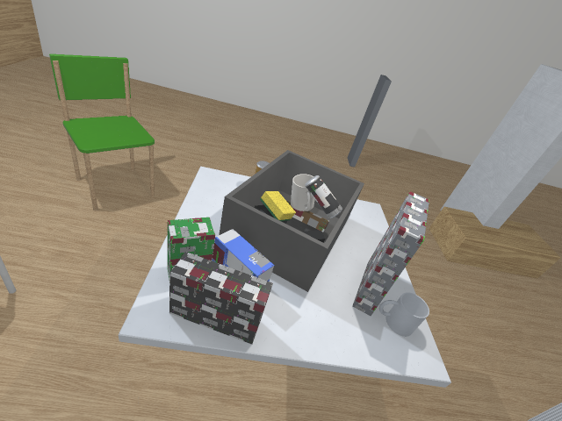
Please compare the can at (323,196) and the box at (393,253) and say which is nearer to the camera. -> The box.
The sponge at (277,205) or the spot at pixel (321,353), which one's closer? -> The spot at pixel (321,353).
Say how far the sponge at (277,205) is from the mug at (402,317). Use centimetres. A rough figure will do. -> 43 centimetres.
